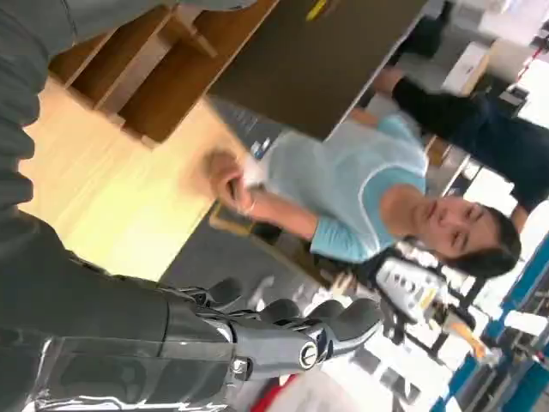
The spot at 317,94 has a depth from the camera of 15.2 inches.
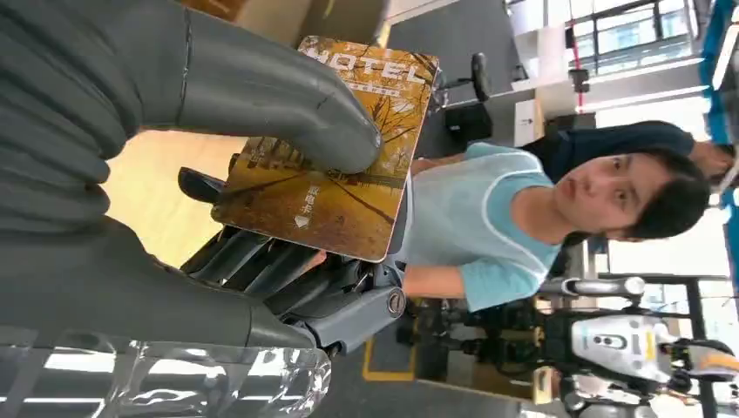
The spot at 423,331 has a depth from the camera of 95.4 inches.
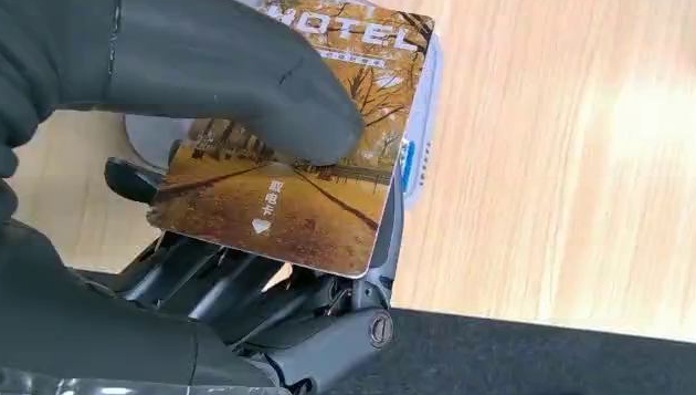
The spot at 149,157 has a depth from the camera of 8.2 inches.
